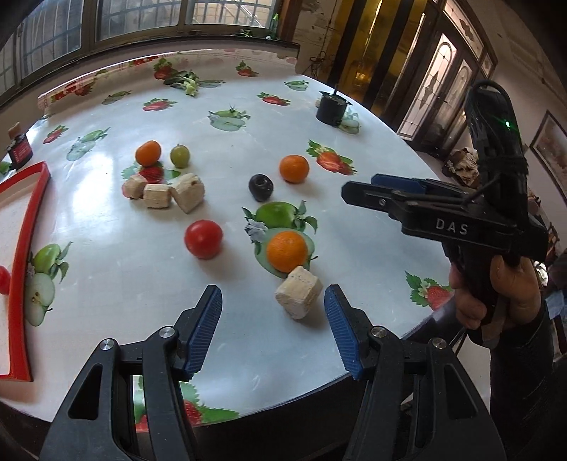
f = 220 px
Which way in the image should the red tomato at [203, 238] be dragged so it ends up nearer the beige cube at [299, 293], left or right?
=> Right.
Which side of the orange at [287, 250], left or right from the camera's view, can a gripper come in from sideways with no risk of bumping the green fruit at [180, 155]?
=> Right.
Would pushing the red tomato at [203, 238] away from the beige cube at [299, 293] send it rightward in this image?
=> No.
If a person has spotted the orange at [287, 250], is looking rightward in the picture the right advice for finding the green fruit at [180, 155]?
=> No.
